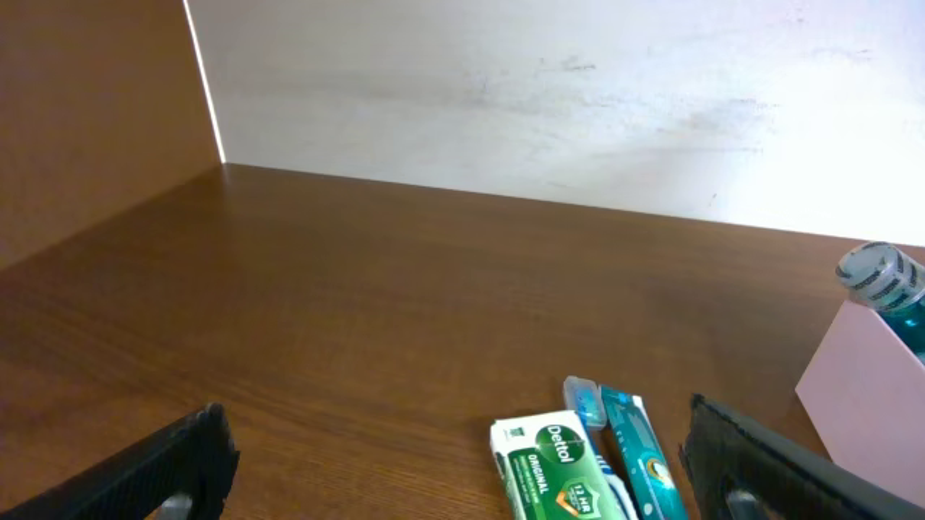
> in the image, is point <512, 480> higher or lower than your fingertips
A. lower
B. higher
A
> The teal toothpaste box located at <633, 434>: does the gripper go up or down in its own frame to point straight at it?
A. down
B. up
A
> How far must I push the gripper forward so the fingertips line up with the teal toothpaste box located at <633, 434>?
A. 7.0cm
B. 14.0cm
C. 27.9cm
B
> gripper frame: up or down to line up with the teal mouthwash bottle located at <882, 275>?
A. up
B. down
B
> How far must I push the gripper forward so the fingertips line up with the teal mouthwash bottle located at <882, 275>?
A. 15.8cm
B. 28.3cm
A
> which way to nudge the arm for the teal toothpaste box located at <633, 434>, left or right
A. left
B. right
B
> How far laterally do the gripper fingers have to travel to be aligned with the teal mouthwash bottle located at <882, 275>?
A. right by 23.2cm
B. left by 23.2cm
A
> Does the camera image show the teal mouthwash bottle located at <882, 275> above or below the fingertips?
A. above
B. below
A
